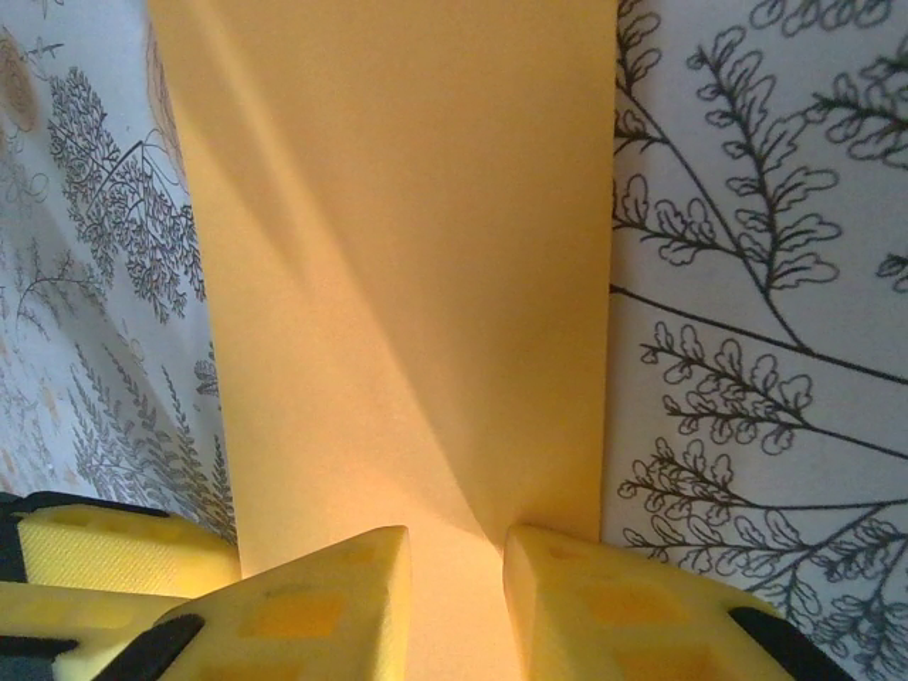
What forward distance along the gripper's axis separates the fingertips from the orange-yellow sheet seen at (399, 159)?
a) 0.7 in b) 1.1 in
a)
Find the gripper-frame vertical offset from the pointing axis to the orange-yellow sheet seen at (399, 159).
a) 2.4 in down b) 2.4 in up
b)
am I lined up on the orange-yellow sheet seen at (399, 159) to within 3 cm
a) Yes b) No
b)
